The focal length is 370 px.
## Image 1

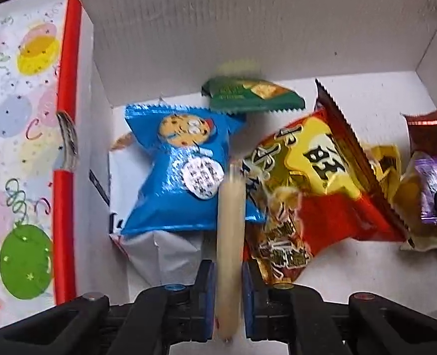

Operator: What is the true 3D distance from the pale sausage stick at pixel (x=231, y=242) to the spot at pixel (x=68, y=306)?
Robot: About 7.3 cm, straight-line.
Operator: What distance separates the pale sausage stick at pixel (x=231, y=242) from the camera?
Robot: Close to 14.6 cm.
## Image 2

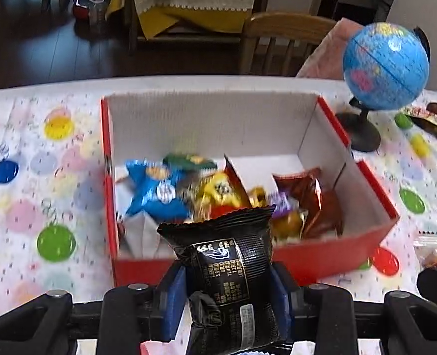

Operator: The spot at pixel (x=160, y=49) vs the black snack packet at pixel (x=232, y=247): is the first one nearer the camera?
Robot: no
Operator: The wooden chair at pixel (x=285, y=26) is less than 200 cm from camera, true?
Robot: yes
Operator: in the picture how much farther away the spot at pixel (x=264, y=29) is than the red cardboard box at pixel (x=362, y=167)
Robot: Just about 50.0 cm.
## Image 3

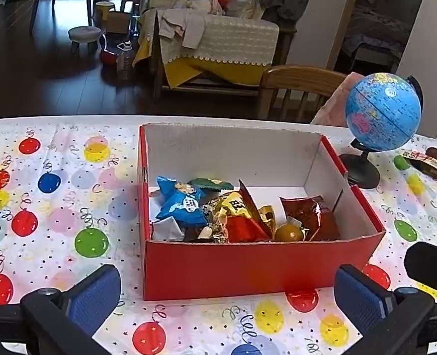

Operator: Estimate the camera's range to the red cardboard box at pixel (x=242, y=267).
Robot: It's roughly 38.2 cm from the lens.
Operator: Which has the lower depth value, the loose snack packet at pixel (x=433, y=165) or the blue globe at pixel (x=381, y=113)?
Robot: Should be the blue globe.
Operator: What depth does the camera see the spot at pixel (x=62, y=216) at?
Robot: 47.8 cm from the camera.
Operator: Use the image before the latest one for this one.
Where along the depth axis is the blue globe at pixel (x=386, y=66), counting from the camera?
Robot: Maybe 46.1 cm.
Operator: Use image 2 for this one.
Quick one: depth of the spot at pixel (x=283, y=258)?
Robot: I'd estimate 31.3 cm.
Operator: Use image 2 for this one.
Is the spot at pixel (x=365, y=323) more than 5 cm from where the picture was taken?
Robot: yes
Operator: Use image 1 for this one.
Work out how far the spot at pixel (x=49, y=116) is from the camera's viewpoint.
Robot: 27.1 cm or so.
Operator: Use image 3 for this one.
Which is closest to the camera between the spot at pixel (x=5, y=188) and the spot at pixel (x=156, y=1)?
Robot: The spot at pixel (x=5, y=188) sits closer.
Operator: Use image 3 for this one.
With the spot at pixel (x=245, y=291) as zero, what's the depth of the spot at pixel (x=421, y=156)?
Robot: Just about 32.0 cm.
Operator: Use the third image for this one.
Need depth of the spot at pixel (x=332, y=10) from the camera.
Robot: It's roughly 210.2 cm from the lens.
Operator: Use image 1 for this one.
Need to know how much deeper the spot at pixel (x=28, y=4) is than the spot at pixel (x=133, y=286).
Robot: About 14.3 cm.
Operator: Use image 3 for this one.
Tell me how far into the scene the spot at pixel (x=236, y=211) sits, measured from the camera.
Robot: Roughly 44.7 cm.
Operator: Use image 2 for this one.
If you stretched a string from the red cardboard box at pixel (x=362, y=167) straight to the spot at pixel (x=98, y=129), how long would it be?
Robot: 35.8 cm
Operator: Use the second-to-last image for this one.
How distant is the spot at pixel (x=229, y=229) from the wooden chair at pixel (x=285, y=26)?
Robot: Close to 87.1 cm.
